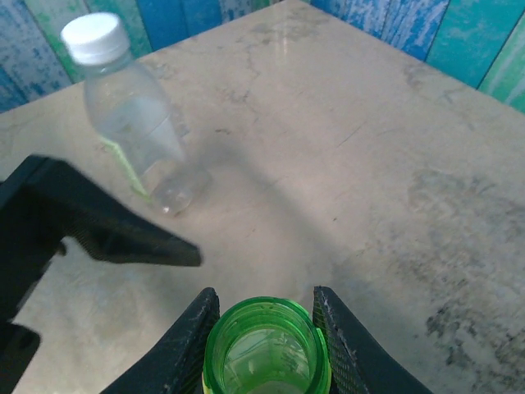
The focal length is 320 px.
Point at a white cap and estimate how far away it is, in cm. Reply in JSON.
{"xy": [95, 38], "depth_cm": 20.9}
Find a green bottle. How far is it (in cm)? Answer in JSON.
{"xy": [265, 348], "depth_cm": 8.6}
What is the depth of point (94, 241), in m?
0.153
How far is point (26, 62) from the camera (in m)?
0.523
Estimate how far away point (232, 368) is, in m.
0.085
